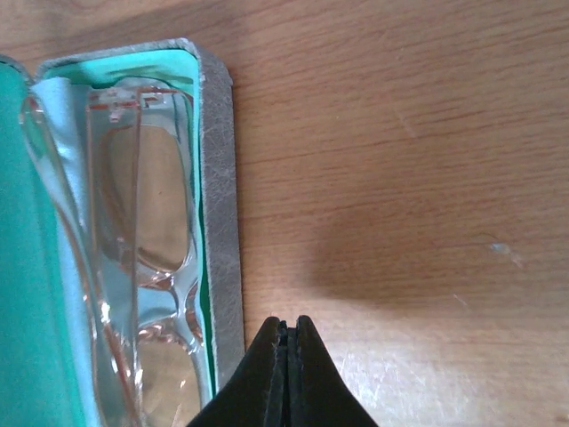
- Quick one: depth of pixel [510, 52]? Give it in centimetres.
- ~8.0 centimetres
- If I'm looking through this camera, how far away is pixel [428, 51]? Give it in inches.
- ~3.4 inches
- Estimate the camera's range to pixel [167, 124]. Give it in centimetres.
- ~11.3 centimetres
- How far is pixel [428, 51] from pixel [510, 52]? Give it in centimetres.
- ~1.8 centimetres
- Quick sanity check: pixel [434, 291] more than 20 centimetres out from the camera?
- nope
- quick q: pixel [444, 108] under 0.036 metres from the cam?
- nope
